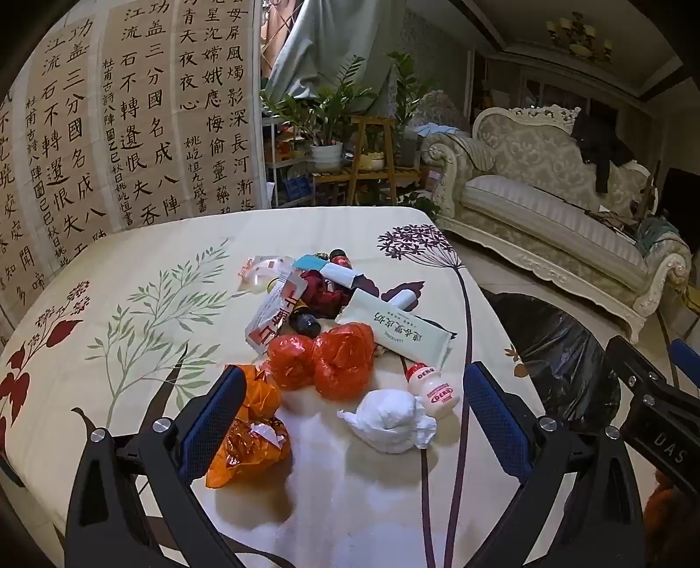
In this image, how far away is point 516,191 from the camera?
1245 mm

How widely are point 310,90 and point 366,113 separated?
0.506m

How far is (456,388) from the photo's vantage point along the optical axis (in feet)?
0.605

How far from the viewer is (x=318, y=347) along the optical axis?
173mm

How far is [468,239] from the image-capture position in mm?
1543

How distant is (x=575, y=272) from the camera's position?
112.7cm

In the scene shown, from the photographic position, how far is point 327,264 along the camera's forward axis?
266 millimetres

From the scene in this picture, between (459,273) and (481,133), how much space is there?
2.123 m

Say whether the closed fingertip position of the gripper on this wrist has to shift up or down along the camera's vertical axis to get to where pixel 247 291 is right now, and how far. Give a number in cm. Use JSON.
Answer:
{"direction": "up", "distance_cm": 3.8}

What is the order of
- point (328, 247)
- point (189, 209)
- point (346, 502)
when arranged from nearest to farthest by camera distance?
point (346, 502)
point (328, 247)
point (189, 209)

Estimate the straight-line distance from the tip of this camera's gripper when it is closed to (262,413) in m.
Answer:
0.060

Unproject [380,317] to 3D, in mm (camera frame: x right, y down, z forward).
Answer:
(21, 18, 206)

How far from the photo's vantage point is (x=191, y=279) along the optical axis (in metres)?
0.290

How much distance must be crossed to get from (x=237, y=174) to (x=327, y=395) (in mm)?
1039

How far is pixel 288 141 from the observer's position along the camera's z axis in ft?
4.480

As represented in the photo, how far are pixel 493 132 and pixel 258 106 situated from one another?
1.744 meters

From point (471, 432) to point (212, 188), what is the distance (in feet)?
3.545

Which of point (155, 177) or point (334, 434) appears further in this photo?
point (155, 177)

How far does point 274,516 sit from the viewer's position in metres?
0.111

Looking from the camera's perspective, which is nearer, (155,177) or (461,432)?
(461,432)

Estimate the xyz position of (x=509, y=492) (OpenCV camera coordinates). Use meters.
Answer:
(0.101, 0.129, 0.116)

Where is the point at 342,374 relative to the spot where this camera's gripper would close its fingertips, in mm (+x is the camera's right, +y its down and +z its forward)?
(-7, 16, 33)

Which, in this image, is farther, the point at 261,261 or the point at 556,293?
the point at 556,293

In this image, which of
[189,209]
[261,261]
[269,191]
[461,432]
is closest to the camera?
[461,432]

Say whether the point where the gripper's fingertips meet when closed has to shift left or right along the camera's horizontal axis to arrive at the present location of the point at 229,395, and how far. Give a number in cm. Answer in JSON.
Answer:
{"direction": "left", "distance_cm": 4.6}

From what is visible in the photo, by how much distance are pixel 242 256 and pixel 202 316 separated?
4.62 inches

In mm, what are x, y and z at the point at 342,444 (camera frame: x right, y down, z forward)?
(-7, 97, 153)
